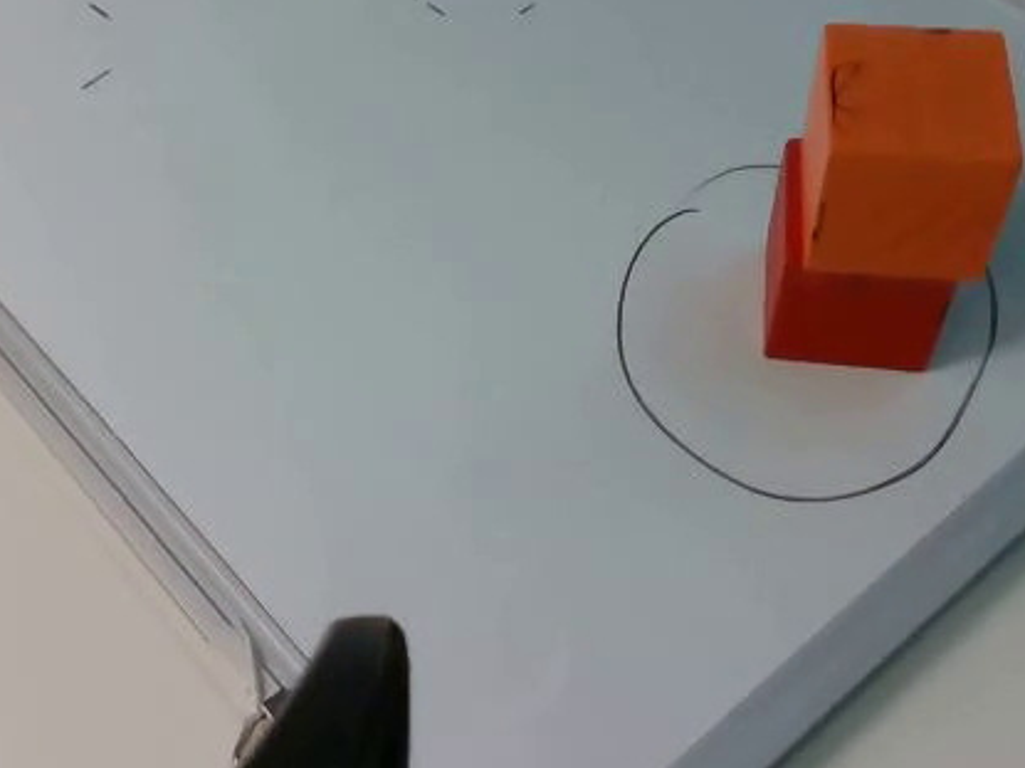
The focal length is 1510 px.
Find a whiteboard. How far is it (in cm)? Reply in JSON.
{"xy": [282, 40], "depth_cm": 60.1}
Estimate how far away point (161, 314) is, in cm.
51.3
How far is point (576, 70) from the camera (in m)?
0.58
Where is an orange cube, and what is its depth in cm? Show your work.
Pixel: (912, 127)
Edges: (907, 278), (917, 28)
Span in pixels = √((917 − 907)² + (278 − 28)²) = 250 px
Actual span ≈ 7.0 cm
Depth = focal length × actual span ÷ span in pixels = 1510 × 7.0 ÷ 250 = 42.3 cm
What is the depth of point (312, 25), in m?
0.61
